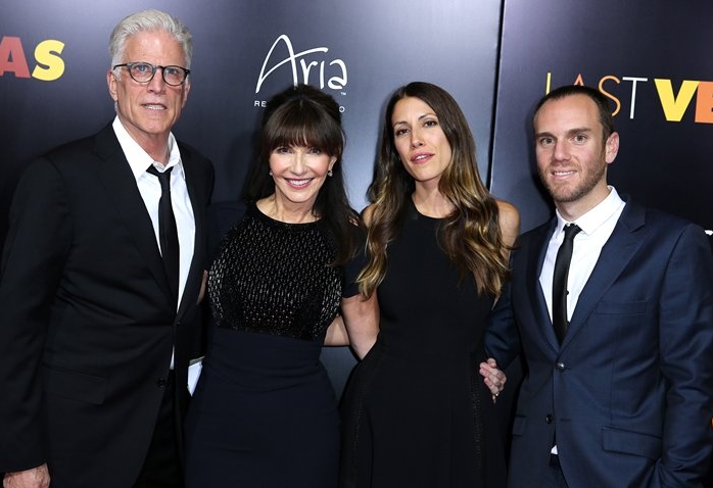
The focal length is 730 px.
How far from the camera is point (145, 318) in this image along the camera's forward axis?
2137mm

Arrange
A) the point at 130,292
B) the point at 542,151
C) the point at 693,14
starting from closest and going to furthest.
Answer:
the point at 130,292 < the point at 542,151 < the point at 693,14

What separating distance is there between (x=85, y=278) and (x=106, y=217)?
7.2 inches

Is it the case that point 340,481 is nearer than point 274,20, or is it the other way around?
point 340,481

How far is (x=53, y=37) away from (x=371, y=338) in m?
1.82

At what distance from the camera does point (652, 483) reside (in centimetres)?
216

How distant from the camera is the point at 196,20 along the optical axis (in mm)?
3030

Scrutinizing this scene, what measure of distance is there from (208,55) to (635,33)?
1761mm

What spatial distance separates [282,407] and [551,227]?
3.60 feet

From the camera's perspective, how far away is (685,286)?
2.14 m

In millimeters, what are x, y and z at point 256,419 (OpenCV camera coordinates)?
(-312, 549, 2291)

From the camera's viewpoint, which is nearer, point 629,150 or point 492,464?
point 492,464

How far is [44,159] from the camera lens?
2.03 meters

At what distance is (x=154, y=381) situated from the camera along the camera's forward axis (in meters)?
2.22

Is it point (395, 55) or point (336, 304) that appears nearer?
point (336, 304)

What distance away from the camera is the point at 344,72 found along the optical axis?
3049mm

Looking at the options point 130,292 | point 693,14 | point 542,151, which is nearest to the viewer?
point 130,292

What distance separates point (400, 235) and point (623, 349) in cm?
86

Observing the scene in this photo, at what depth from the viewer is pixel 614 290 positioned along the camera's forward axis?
221 cm

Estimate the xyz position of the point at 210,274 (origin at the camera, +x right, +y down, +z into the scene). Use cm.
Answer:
(-49, 10, 244)

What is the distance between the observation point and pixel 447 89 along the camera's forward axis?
306 centimetres

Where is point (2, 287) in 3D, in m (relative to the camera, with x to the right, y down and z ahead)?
(-0.96, 0.12, 1.97)

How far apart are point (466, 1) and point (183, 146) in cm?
133
